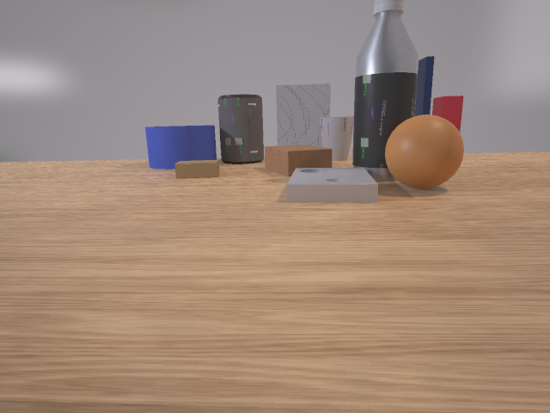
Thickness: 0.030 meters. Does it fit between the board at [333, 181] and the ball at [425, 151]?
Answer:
No
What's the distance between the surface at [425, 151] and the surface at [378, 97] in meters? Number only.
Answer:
0.092
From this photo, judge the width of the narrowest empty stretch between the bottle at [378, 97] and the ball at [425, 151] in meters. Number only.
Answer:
0.007
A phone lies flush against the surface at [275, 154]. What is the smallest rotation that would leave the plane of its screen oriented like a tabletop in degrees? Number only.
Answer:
90
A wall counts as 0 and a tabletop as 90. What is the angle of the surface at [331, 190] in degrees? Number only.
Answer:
0
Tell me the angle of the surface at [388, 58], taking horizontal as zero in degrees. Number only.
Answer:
90
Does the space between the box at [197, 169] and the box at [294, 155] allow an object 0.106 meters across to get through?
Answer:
No
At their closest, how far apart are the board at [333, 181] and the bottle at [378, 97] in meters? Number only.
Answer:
0.005
